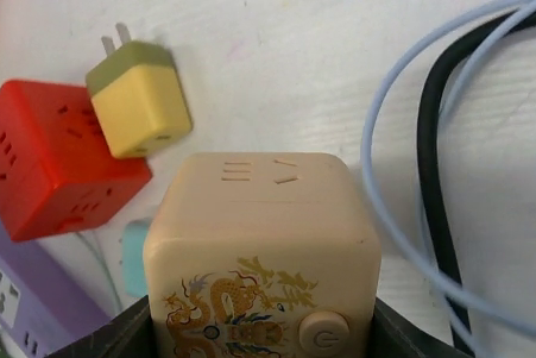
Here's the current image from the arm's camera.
**If the gripper ignored the item closer to the image's top edge, which of the yellow plug near (134, 88) or the red cube adapter would it pick?**
The red cube adapter

**A gripper starting at the camera moves straight at a fixed speed. Which of the beige cube plug near (262, 246) or the red cube adapter takes more time to reach?**
The red cube adapter

**Looking from the camera, where would a wedge on the yellow plug near (134, 88) stop it from drifting sideways into the red cube adapter, right or left?**
Left

**Measuring distance in pixels from the image's bottom edge, which of the red cube adapter or the beige cube plug near (262, 246) is closer?**
The beige cube plug

**Spin the picture half a turn in its own plane. Which side of the red cube adapter is the beige cube plug near (262, 246) on then, left or right?**
Left

**If the camera may only move in a straight line, which of the beige cube plug near (262, 246) or the yellow plug near (134, 88) is the longer trip to bump?**
The yellow plug

